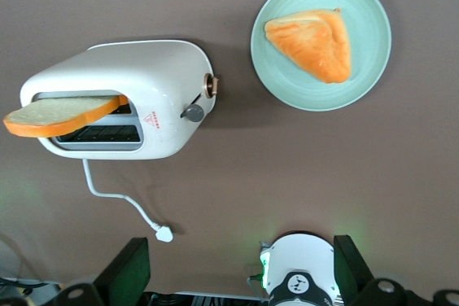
Suppose a robot must pull the toaster, not push it, so it ends up further off-centre in the image. Which side of the toaster should the gripper hold, left or right?
Answer: Left
To tap the toaster on the edge nearest to the gripper, which edge should the gripper aim for, left or right as seen by the camera?
Answer: Right
If you had to point to where the pale green plate at (370, 42) is, would you point right or left of centre?
Answer: Right
